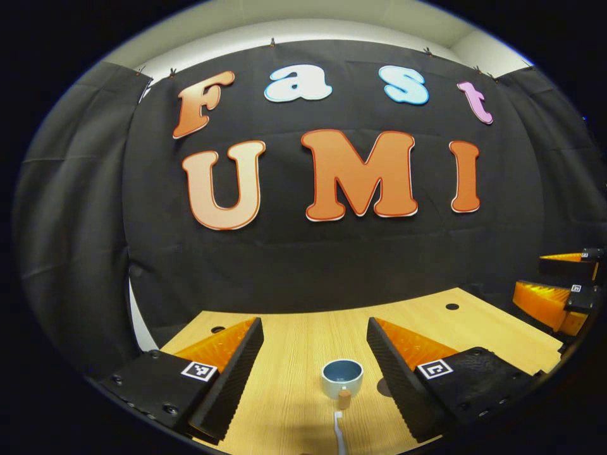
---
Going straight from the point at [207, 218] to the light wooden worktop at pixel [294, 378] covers 53 centimeters.
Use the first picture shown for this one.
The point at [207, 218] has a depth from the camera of 55 centimeters.
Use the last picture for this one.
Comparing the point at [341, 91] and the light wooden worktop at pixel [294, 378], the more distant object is the point at [341, 91].
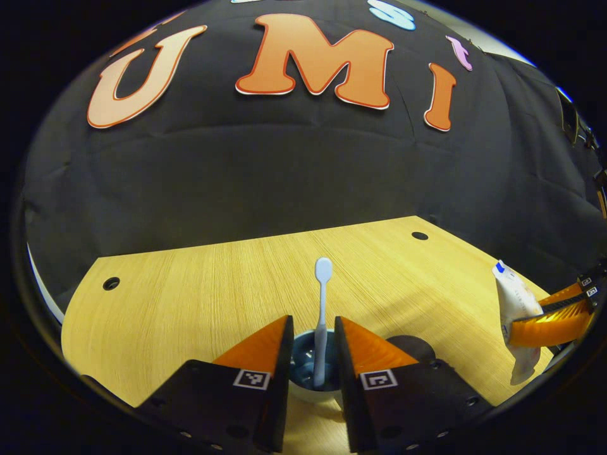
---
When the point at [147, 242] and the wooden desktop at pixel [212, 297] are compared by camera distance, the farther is the point at [147, 242].
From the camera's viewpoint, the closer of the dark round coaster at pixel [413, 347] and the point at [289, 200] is the dark round coaster at pixel [413, 347].
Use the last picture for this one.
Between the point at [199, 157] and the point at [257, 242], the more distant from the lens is the point at [257, 242].
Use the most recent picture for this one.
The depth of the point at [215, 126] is 34 centimeters.
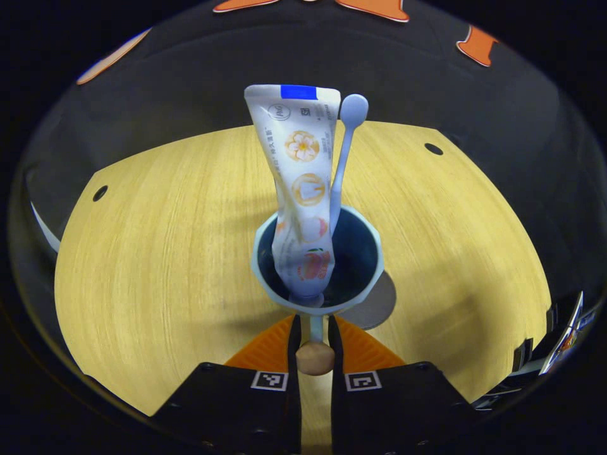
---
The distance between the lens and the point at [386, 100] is 39 centimeters.
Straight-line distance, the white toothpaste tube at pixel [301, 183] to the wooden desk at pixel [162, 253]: 25 centimeters.
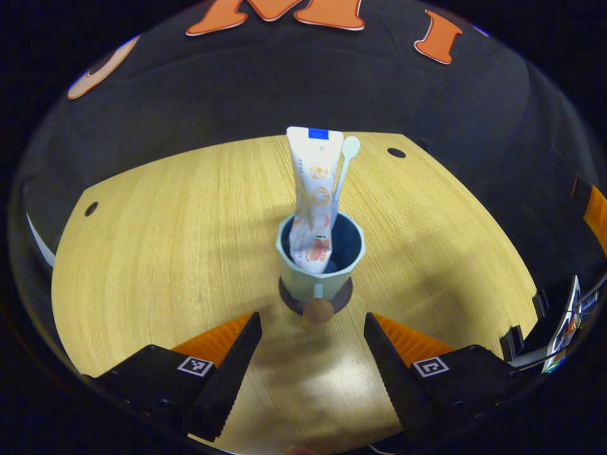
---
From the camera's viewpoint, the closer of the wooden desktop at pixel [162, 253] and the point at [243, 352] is the point at [243, 352].
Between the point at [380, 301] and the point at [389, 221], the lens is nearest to the point at [380, 301].
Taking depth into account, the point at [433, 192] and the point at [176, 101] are 66 centimeters apart.
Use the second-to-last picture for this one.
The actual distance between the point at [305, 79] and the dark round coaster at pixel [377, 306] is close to 49 centimeters.
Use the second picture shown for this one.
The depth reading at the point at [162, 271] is 39 centimeters.
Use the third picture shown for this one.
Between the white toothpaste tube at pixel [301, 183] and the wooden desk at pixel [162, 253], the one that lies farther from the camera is the wooden desk.
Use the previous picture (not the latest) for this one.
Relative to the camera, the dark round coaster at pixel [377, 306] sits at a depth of 21 centimeters.
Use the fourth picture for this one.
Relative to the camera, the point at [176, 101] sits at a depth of 29 centimeters.
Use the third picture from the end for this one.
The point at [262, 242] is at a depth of 51 centimeters.
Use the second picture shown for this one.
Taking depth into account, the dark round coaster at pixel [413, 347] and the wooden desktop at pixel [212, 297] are 36 centimeters apart.
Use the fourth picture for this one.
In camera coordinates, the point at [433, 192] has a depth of 43 centimeters.
